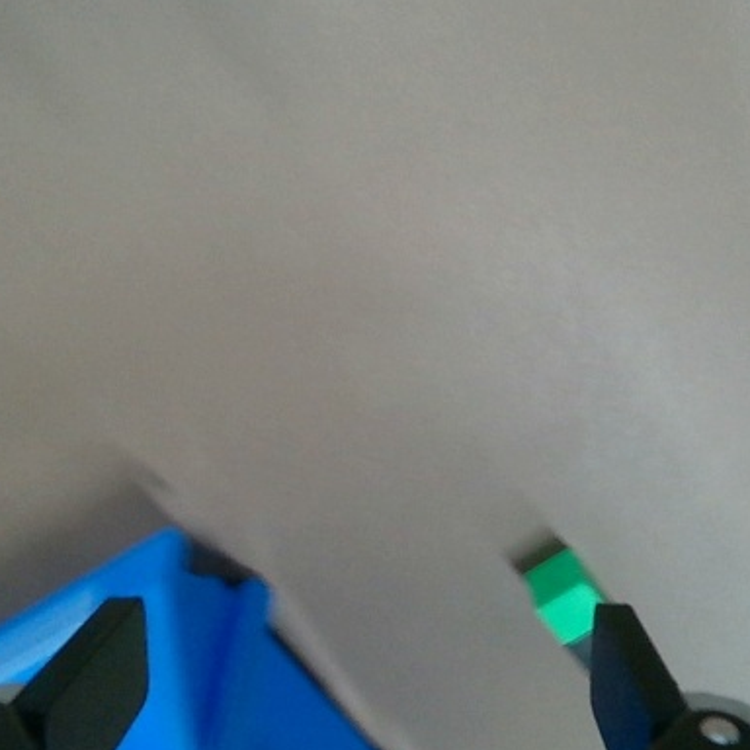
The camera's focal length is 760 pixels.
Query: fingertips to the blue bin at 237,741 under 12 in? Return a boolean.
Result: true
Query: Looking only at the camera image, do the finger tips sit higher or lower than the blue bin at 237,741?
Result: higher
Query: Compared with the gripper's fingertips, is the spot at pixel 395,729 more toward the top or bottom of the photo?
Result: bottom
